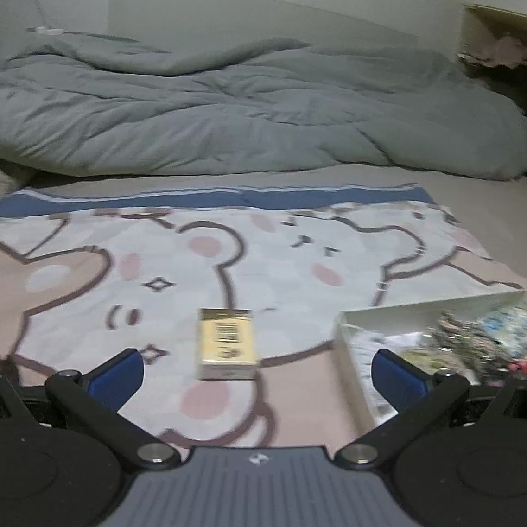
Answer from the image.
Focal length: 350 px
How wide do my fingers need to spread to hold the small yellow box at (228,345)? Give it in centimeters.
5.5cm
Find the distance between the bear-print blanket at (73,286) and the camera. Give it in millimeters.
385mm
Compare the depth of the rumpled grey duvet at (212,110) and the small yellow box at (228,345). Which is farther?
the rumpled grey duvet
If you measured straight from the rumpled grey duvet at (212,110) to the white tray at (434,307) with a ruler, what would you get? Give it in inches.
23.4in
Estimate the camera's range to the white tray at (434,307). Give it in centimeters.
36.8cm
